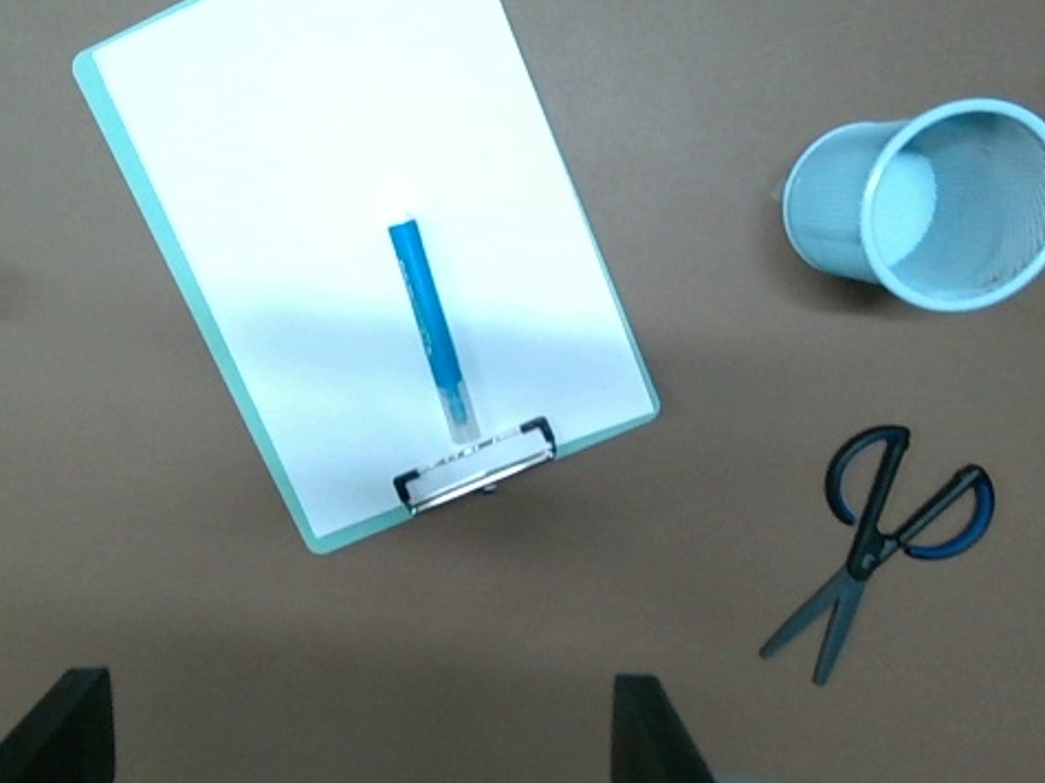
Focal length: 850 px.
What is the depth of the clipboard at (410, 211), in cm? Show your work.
Actual size ≈ 21.9 cm
Opposite edges: (197, 316), (553, 142)
Size in the image = sqrt((553 - 197)^2 + (316 - 142)^2) = 396 px
Distance = focal length * actual size / size in the image = 850 * 21.9 / 396 = 47.0 cm
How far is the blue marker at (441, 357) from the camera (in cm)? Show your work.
Actual size ≈ 12.8 cm
Opposite edges: (401, 222), (467, 441)
Size in the image = sqrt((467 - 401)^2 + (441 - 222)^2) = 229 px
Distance = focal length * actual size / size in the image = 850 * 12.8 / 229 = 47.5 cm
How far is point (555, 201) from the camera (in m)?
0.461
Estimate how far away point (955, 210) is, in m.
0.427
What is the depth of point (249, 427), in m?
0.495
